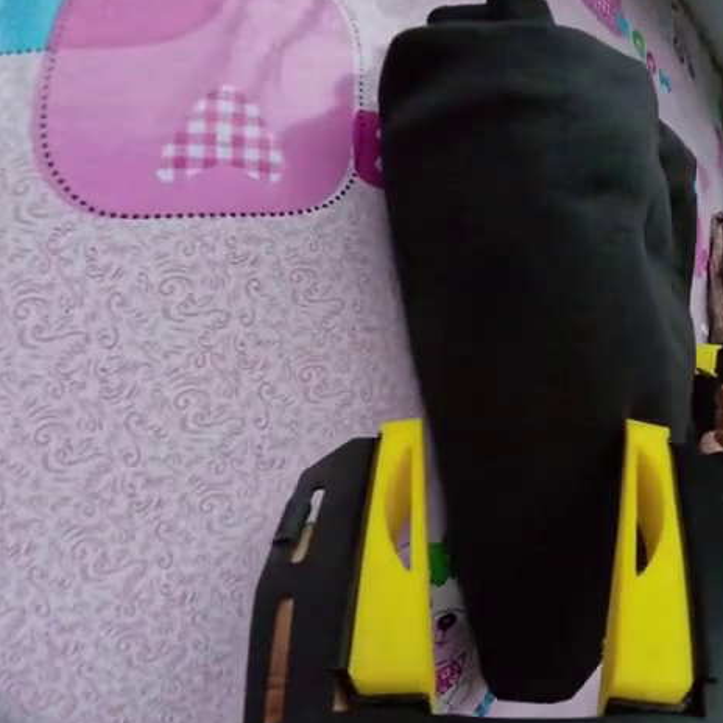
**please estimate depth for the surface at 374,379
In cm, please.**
Its depth is about 20.8 cm.

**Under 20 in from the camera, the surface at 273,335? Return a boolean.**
true

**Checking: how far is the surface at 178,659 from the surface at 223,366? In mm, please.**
Best guess: 117 mm.

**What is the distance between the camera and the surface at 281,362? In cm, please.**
Around 18.2 cm.

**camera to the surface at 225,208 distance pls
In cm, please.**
Somewhere near 16.7 cm.

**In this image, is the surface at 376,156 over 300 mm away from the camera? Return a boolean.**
false

